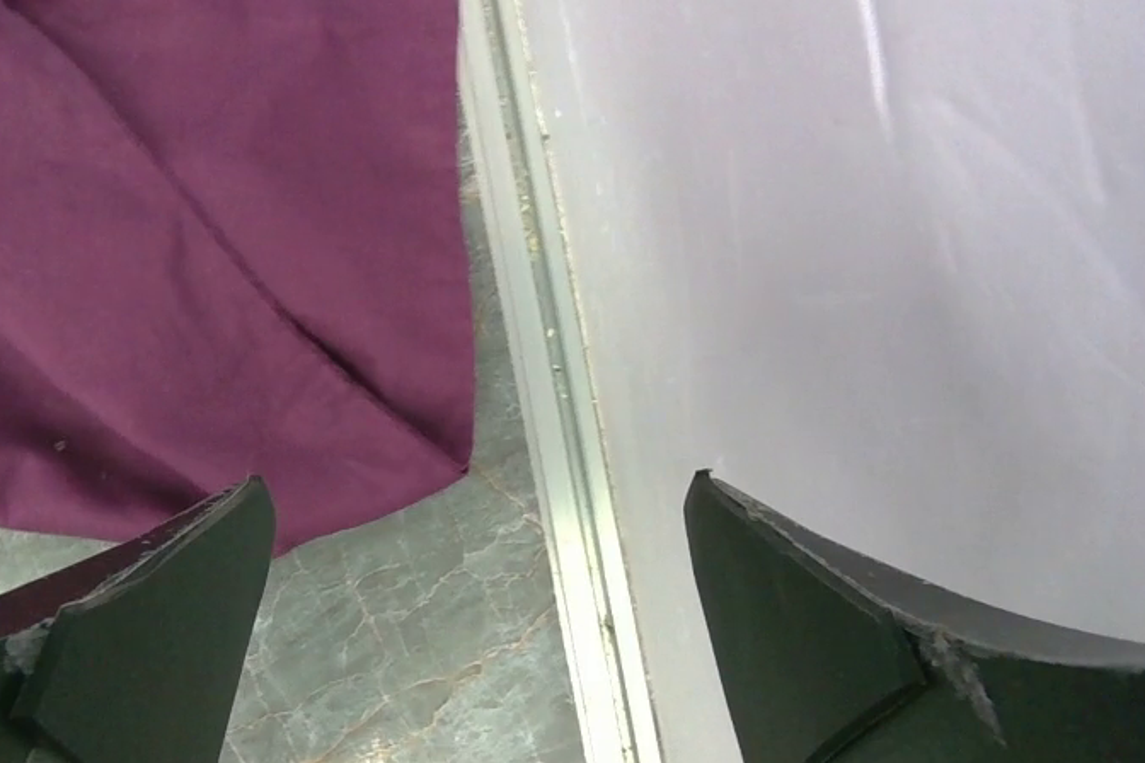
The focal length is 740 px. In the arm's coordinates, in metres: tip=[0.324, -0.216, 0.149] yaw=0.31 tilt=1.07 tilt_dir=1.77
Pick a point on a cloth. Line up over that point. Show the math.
Cloth: at (120, 264)
Where the gripper would land: (408, 515)
Gap right in the picture: about -0.105 m
Gap up in the picture: about 0.085 m
Picture right, in the arm's axes = (cos(yaw), sin(yaw)) = (cos(0.31), sin(0.31)) = (0.952, 0.305)
Picture up, in the arm's axes = (-sin(yaw), cos(yaw)) = (-0.305, 0.952)
Move = gap right * picture right + gap up * picture up = -0.105 * (0.952, 0.305) + 0.085 * (-0.305, 0.952) = (-0.126, 0.049) m
Goal = tip + move = (0.324, -0.216) + (-0.126, 0.049) = (0.198, -0.167) m
Distance to move = sqrt((-0.126)^2 + 0.049^2) = 0.135 m
Lined up before moving (within 0.02 m)? 0.135 >= 0.02, so no
